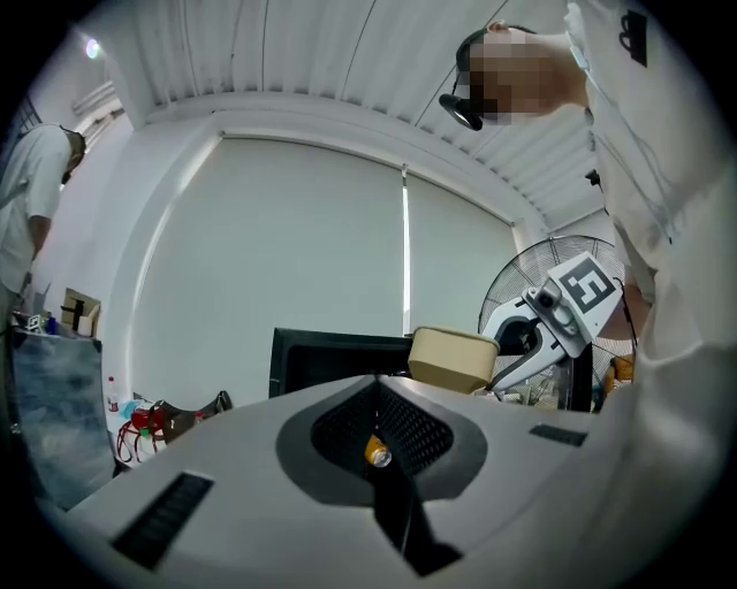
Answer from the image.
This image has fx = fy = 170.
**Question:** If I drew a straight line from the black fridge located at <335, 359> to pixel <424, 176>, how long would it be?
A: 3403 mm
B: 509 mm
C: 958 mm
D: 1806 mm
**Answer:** D: 1806 mm

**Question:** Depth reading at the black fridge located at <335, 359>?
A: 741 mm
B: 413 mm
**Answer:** B: 413 mm

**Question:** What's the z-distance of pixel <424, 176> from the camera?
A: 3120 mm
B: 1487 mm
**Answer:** B: 1487 mm

